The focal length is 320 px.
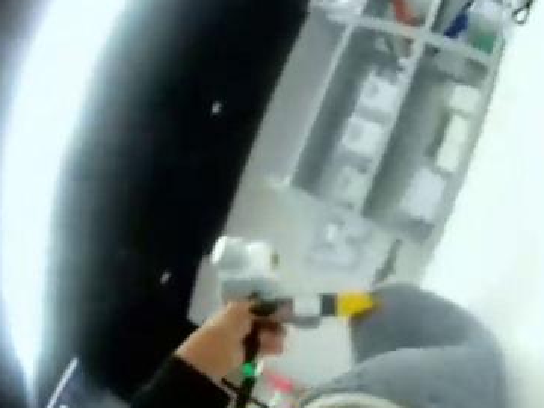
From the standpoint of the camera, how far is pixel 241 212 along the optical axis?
130.93 inches

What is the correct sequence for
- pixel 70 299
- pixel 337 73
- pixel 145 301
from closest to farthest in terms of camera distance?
pixel 70 299
pixel 337 73
pixel 145 301

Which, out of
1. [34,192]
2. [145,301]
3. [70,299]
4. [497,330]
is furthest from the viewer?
[145,301]

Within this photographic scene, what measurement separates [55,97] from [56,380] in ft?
7.241

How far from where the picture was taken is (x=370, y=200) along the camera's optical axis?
2.751 meters

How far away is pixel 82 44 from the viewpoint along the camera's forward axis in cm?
147.3

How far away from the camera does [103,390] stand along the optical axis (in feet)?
2.208

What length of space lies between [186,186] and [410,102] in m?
2.159

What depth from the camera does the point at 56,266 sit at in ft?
6.121

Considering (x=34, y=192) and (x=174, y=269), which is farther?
(x=174, y=269)

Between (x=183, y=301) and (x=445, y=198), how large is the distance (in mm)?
2782

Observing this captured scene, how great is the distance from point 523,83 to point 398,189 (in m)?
2.309

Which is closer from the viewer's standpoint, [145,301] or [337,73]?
[337,73]

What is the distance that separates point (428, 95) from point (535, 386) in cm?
298.7

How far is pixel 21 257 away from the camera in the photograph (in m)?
1.498

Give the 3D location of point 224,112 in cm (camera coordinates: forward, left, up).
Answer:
(288.4, 44.2, 86.0)

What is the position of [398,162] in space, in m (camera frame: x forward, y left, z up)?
(2.678, -1.099, 0.400)

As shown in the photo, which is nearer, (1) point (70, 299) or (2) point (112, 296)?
(1) point (70, 299)

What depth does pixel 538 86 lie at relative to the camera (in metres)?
0.339

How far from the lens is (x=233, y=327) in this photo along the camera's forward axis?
0.381 meters

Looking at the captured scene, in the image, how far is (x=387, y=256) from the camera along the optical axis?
265.3cm

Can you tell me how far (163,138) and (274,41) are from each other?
60.34 inches

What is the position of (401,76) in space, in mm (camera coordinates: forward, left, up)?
(2672, -1159, 1247)
